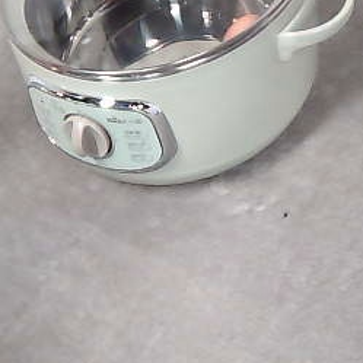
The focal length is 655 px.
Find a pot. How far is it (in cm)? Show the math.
Pixel: (181, 131)
Opposite edges: (15, 56), (318, 56)
Apparent span = 318 − 15 = 303 px
Real span ≈ 22.9 cm
Depth = focal length × real span / apparent span = 655 × 22.9 / 303 = 49.5 cm
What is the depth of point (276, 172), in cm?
53.9
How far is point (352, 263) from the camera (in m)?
0.485
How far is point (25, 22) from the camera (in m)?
0.511
